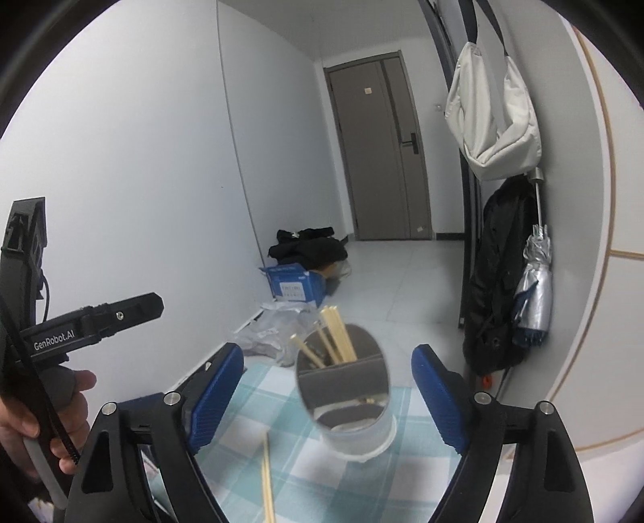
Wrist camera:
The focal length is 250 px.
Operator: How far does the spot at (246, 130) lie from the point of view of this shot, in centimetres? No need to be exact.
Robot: Approximately 129 cm.
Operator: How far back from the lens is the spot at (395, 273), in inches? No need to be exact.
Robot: Close to 72 in.
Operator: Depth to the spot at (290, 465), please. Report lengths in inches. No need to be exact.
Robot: Roughly 12 in from the viewpoint.
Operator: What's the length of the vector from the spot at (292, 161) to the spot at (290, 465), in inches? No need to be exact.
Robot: Somewhere around 75 in.
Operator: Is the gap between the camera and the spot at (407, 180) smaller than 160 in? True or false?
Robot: true
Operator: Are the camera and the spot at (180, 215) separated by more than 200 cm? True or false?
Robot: false
